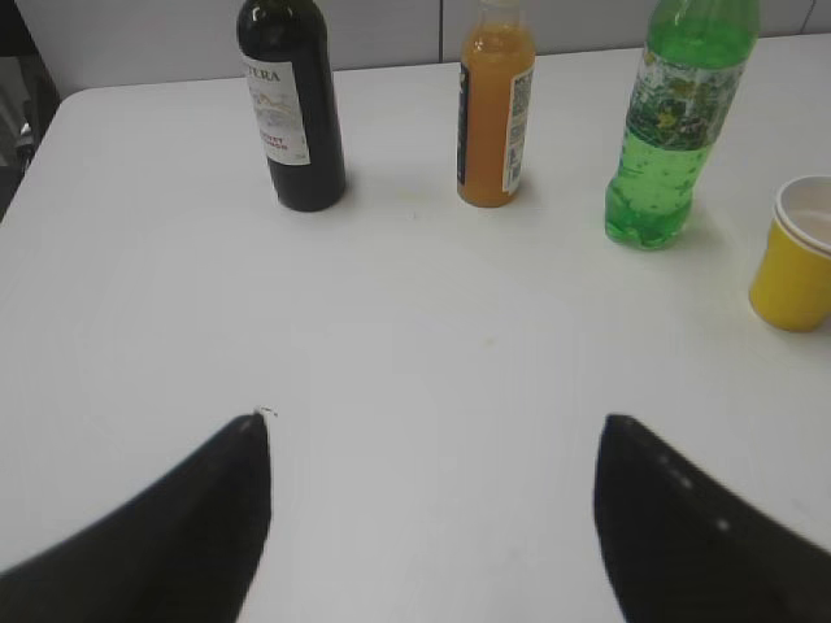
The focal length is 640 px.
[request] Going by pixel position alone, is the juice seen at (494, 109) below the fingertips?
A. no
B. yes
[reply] A
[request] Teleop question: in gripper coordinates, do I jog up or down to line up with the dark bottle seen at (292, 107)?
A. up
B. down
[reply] A
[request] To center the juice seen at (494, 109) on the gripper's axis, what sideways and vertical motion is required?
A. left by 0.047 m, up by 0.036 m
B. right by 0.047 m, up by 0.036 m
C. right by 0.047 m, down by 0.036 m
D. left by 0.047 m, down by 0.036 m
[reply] B
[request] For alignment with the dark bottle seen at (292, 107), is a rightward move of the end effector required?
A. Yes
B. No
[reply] B
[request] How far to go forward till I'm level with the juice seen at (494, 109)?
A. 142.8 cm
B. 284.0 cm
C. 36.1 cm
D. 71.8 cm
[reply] C
